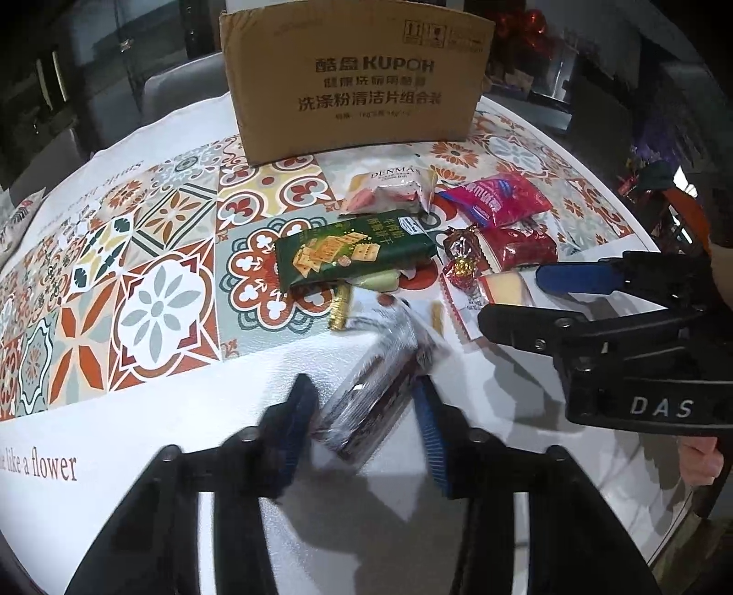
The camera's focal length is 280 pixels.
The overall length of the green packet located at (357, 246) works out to 8.3 cm.
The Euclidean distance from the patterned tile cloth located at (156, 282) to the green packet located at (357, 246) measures 14.1 cm.
